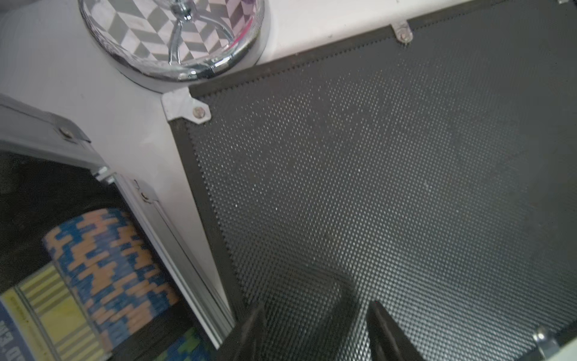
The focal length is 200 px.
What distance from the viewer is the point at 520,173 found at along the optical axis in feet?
0.424

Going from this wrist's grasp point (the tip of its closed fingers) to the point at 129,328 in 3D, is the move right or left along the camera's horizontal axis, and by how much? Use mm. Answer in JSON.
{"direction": "left", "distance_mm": 82}

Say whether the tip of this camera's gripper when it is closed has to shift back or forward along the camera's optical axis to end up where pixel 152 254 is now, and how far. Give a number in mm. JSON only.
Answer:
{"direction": "forward", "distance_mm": 21}

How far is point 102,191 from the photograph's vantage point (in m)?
0.113

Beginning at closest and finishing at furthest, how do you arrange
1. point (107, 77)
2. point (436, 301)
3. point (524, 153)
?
point (436, 301) → point (524, 153) → point (107, 77)

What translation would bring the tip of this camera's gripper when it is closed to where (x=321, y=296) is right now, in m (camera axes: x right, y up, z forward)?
(0.014, -0.005, 0.011)

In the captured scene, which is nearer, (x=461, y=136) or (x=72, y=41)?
(x=461, y=136)

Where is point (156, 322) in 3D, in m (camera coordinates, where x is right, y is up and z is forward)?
(-0.072, -0.067, 0.104)

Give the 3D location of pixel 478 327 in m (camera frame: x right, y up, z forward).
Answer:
(0.101, -0.074, 0.110)

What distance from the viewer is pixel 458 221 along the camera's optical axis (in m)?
0.120

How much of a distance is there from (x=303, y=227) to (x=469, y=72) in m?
0.153

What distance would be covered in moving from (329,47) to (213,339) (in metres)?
0.177

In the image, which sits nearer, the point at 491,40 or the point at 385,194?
the point at 385,194

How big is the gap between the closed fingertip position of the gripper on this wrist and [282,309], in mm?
14

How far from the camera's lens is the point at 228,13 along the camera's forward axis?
0.503 feet

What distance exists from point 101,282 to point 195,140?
8.2 centimetres

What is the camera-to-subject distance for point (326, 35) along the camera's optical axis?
17.4cm

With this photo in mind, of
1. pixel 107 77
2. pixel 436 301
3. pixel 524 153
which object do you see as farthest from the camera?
pixel 107 77

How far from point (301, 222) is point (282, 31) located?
154 millimetres

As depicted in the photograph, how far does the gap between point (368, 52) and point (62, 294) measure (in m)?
0.215

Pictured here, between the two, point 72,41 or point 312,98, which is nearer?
point 312,98

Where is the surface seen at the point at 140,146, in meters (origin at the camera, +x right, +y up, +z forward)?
(-0.113, 0.025, 0.147)

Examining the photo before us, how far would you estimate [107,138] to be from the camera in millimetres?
146

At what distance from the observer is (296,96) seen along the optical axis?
0.123 metres

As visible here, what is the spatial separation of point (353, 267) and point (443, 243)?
55 millimetres

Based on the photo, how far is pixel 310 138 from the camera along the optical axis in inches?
4.71

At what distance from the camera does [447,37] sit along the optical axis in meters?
0.144
